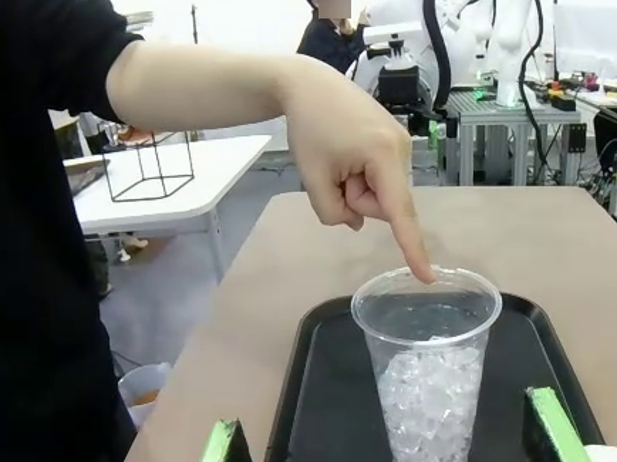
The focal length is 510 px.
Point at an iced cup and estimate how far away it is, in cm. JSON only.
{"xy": [445, 353], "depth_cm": 29.1}
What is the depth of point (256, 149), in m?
1.212
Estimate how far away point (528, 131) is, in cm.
233.4
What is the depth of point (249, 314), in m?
0.583
